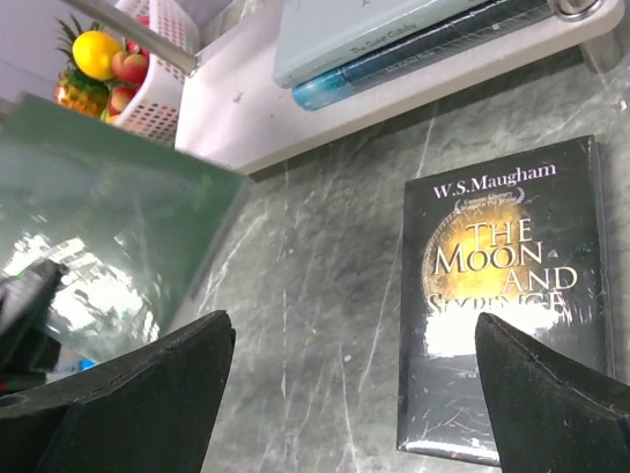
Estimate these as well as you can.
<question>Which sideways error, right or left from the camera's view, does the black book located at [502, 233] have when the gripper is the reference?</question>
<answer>right</answer>
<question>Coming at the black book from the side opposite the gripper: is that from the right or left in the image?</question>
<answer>right</answer>
